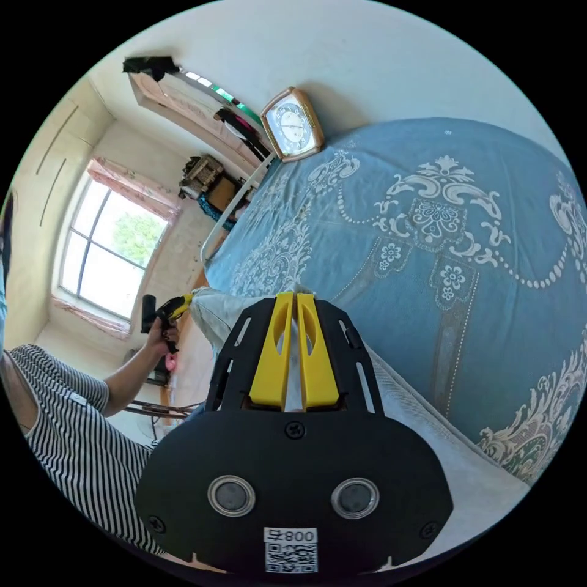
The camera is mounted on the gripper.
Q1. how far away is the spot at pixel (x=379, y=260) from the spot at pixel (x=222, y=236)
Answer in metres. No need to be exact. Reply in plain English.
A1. That's roughly 3.85 meters.

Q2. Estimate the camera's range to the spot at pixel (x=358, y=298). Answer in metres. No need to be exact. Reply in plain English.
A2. I'd estimate 0.38 meters.

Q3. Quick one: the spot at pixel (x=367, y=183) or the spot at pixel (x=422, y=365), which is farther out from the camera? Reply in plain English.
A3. The spot at pixel (x=367, y=183) is further.

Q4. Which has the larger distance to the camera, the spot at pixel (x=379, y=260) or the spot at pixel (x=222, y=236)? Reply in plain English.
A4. The spot at pixel (x=222, y=236) lies farther out.

